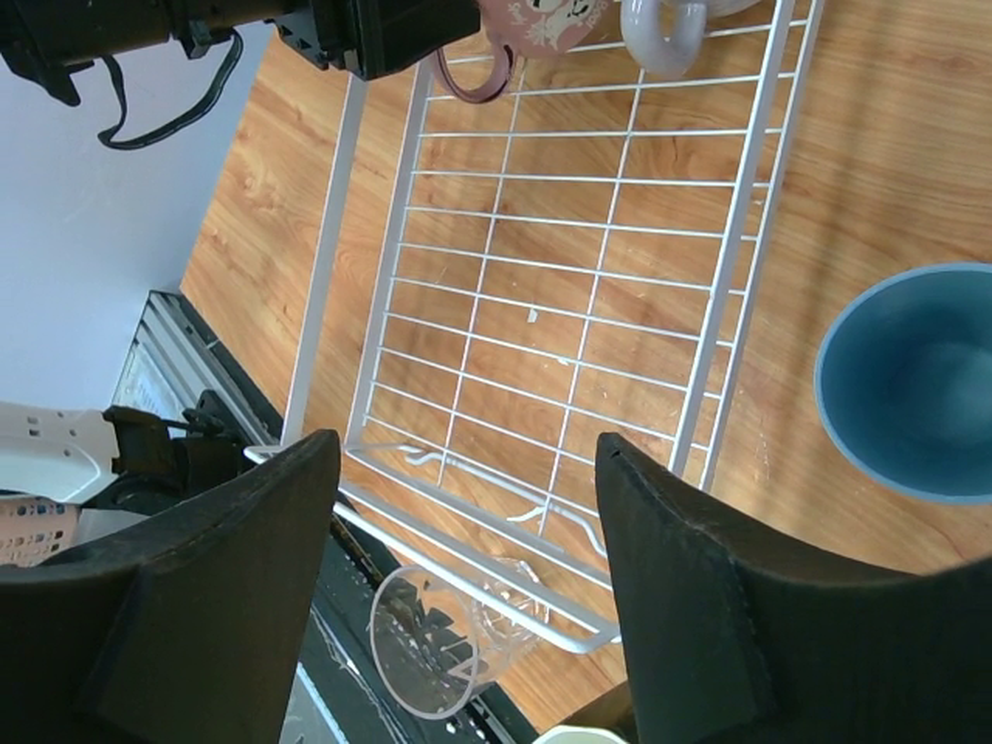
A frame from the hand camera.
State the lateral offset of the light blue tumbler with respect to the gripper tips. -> 204 mm to the right
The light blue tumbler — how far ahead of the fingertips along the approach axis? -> 105 mm
